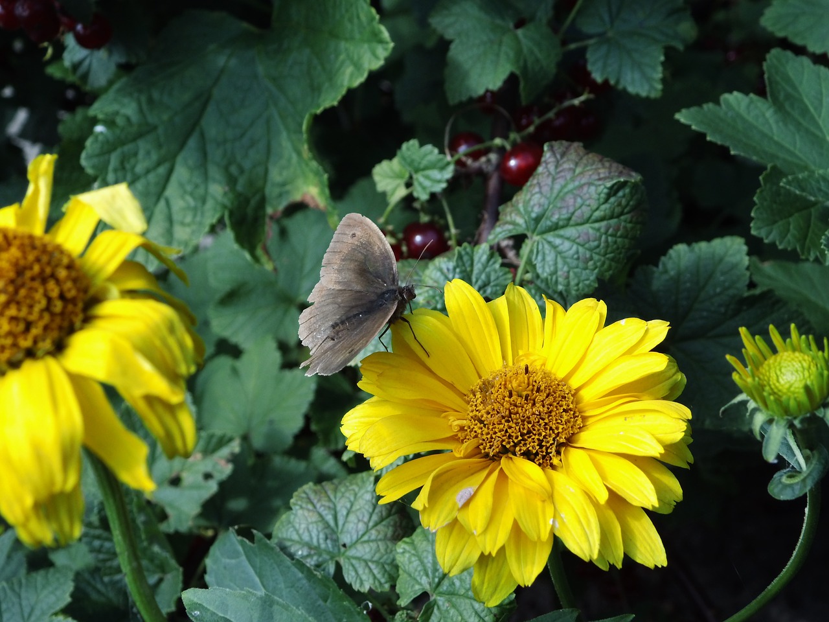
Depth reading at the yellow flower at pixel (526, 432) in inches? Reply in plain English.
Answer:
Maybe 9.5 inches.
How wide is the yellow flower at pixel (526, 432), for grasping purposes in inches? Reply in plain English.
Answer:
The yellow flower at pixel (526, 432): about 2.7 inches.
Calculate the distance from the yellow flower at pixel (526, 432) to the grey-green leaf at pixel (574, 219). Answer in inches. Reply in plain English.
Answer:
Around 2.3 inches, point to point.
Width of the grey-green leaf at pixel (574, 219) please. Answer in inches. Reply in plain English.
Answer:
1.3 inches
